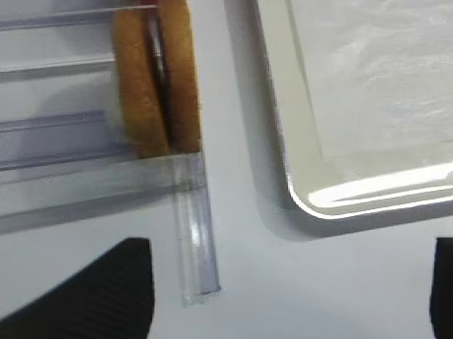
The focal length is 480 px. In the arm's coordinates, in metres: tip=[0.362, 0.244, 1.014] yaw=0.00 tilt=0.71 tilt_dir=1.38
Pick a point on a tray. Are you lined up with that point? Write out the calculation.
Tray: pixel (302, 183)
Where the gripper would land if lowered vertically: (240, 302)
Error right in the picture ≈ 0.042 m
Error up in the picture ≈ 0.082 m
Picture right, in the arm's axes = (cos(yaw), sin(yaw)) = (cos(0.00), sin(0.00)) = (1.000, 0.000)
Picture up, in the arm's axes = (-sin(yaw), cos(yaw)) = (0.000, 1.000)
Move = error right × picture right + error up × picture up = 0.042 × (1.000, 0.000) + 0.082 × (0.000, 1.000) = (0.042, 0.082) m
New position = tip + move = (0.362, 0.244) + (0.042, 0.082) = (0.404, 0.326) m
Distance to move = √(0.042² + 0.082²) = 0.092 m
Lined up (within 0.02 m)? 0.092 ≥ 0.02, so no
